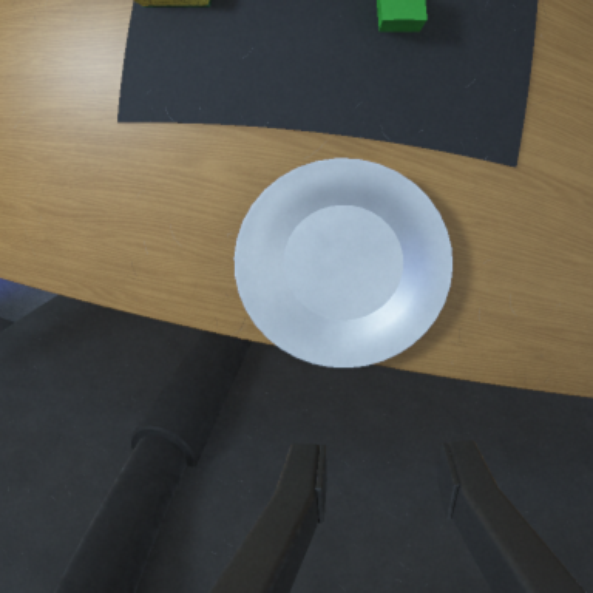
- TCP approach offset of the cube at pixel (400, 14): 21.9 cm
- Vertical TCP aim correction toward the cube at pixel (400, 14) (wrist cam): up
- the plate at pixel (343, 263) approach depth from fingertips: 25.8 cm
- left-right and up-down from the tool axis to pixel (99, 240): left 26.9 cm / up 2.5 cm
